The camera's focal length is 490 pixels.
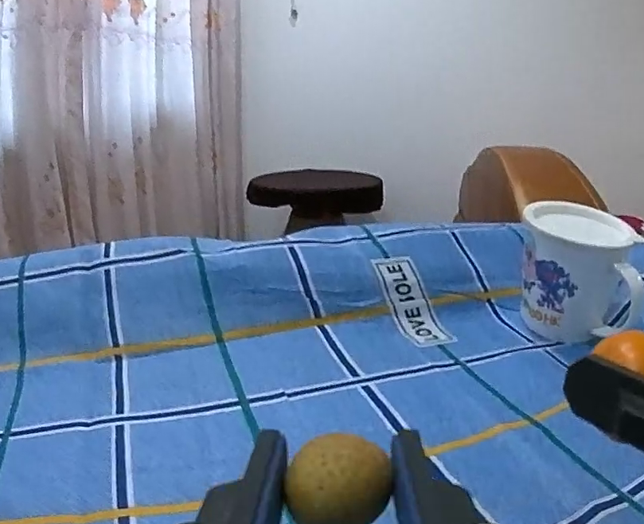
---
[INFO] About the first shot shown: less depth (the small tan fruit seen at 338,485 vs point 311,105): The small tan fruit seen at 338,485
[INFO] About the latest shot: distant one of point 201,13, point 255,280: Point 201,13
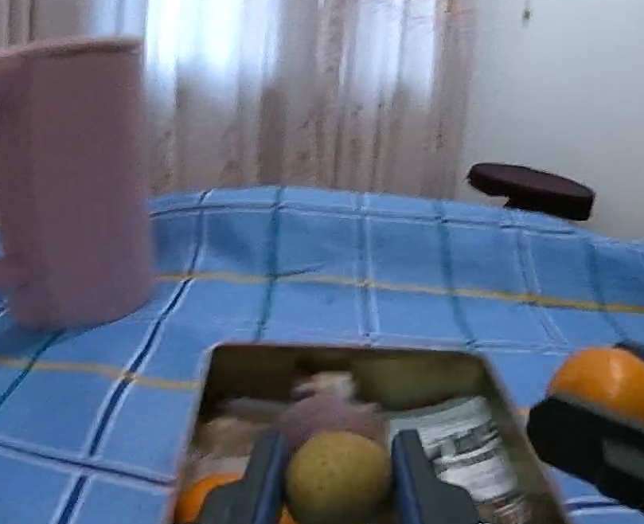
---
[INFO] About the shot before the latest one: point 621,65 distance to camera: 6.7 ft
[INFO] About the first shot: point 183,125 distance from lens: 6.6 ft
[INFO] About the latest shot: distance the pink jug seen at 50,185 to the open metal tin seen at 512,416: 1.1 ft
